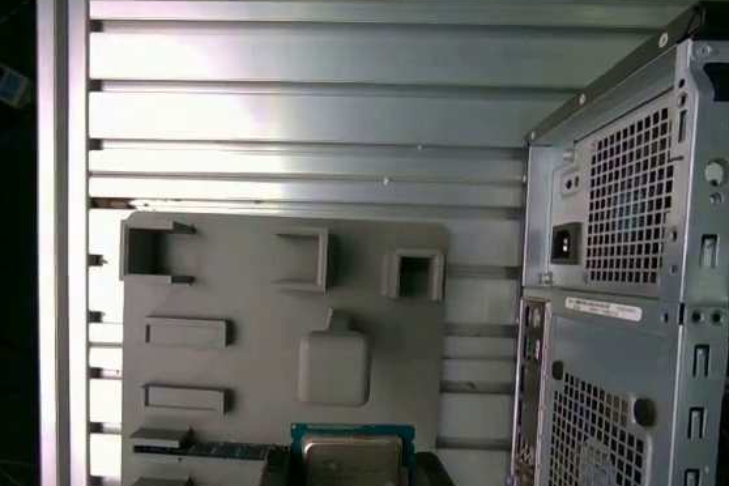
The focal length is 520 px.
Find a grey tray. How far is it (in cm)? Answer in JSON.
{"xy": [281, 322], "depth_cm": 34.9}
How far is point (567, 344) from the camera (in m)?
0.269
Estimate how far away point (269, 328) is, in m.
0.350
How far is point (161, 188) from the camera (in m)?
0.356
